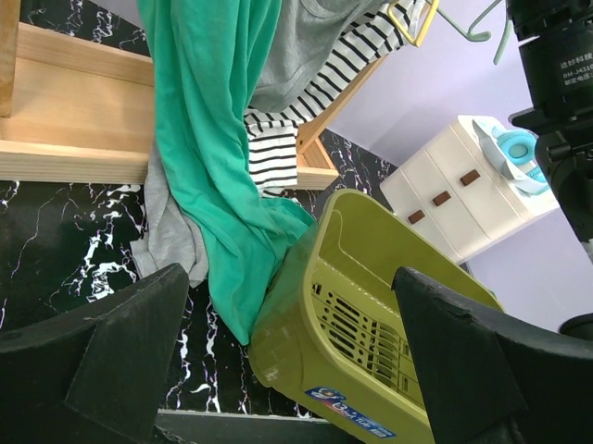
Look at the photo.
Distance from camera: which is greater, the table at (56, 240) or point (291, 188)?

point (291, 188)

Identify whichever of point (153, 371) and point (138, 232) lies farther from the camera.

point (138, 232)

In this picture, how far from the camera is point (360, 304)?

around 62 centimeters

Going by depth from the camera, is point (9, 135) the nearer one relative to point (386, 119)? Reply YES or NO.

YES

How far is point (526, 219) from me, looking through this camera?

around 72 centimeters

